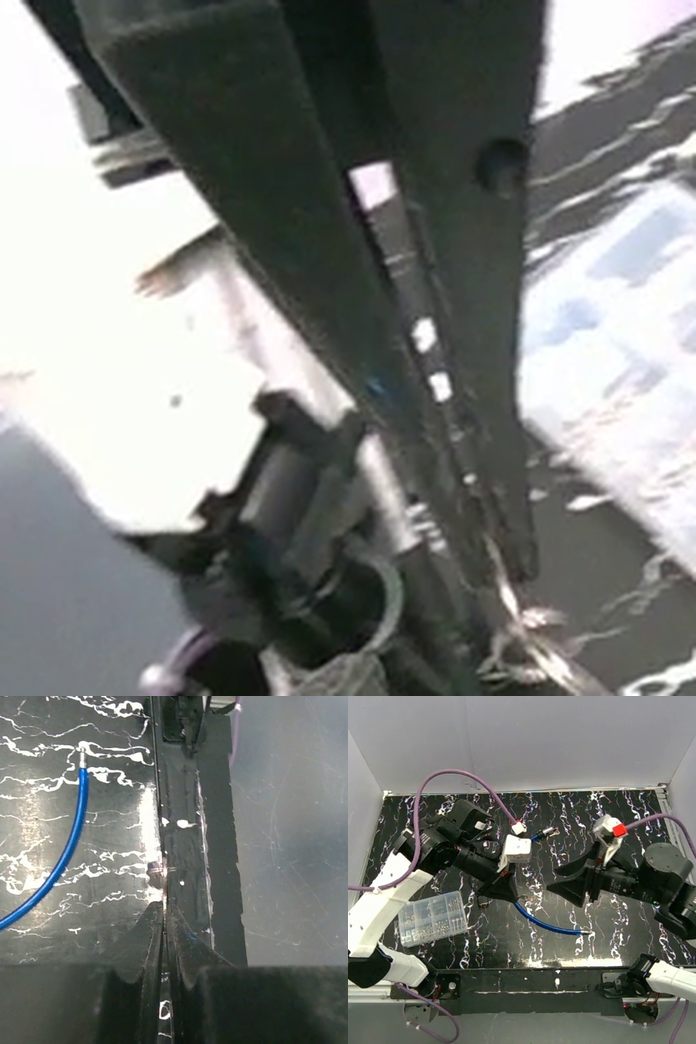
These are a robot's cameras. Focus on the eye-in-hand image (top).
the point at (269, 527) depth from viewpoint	21.4 in
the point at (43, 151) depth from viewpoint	19.5 in
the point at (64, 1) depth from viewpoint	7.0 in
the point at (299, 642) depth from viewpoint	23.5 in
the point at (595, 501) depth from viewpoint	25.1 in
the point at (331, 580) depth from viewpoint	22.7 in
